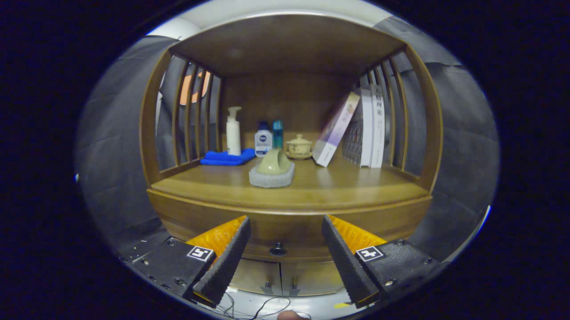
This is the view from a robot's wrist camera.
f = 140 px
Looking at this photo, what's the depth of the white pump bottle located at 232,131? 16.7 inches
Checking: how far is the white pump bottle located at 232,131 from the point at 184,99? 28.6 inches
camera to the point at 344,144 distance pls 18.5 inches
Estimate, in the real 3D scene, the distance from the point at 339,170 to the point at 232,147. 12.9 inches
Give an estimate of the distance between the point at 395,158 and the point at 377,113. 5.6 inches
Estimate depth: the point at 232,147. 17.0 inches
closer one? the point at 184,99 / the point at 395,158 the point at 395,158
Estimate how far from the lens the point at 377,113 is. 11.9 inches
